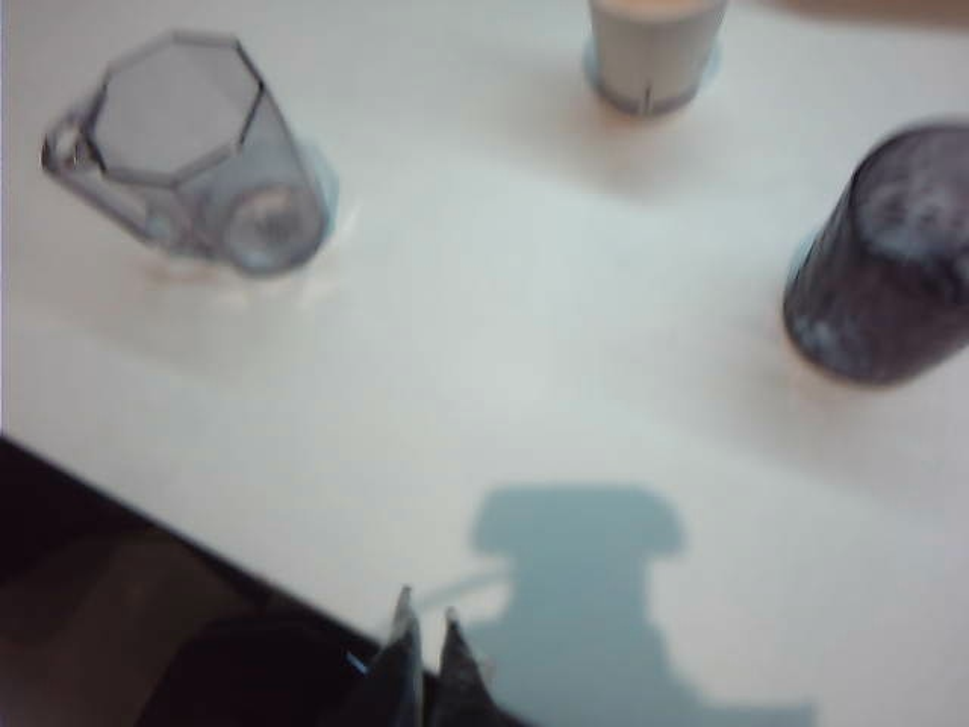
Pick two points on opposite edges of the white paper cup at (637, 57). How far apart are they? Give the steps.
Real span: about 5.6 cm
Edges: (594, 57), (709, 57)
Span in the image = 709 - 594 = 115 px
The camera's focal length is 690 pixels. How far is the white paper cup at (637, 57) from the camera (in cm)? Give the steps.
Distance = focal length * real span / span in the image = 690 * 5.6 / 115 = 33.6 cm
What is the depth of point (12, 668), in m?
1.09
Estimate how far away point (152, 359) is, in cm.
36.4
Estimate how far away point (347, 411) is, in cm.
34.0
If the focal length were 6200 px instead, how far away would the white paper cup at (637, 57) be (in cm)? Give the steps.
Distance = focal length * real span / span in the image = 6200 * 5.6 / 115 = 301.9 cm
